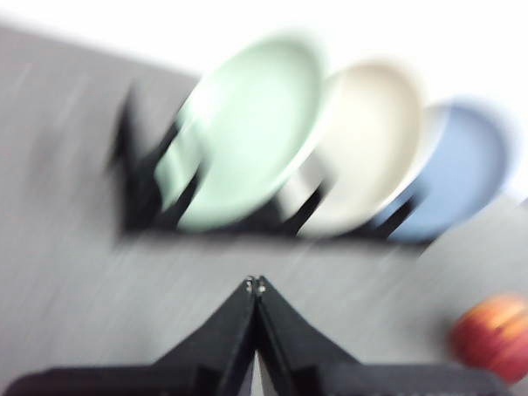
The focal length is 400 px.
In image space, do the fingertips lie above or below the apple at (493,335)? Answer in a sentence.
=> In the picture, the fingertips are above the apple at (493,335).
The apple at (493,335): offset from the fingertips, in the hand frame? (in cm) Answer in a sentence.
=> For the tool tip to get to the apple at (493,335), move it 21.5 cm right, 16.1 cm down and 18.2 cm forward.
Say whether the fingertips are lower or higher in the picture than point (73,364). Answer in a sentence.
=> The fingertips are higher in the picture.
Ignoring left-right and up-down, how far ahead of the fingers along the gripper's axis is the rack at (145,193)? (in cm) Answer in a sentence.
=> The approach depth from the fingertips to the rack at (145,193) is about 21.6 cm.
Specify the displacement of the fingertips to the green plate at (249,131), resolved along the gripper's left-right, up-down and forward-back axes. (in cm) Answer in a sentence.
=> The displacement from the fingertips to the green plate at (249,131) in the end-effector frame is 0.6 cm left, 1.0 cm up and 26.4 cm forward.
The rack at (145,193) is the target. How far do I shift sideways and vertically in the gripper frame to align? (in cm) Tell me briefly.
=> Shift 9.7 cm left and 3.7 cm down.
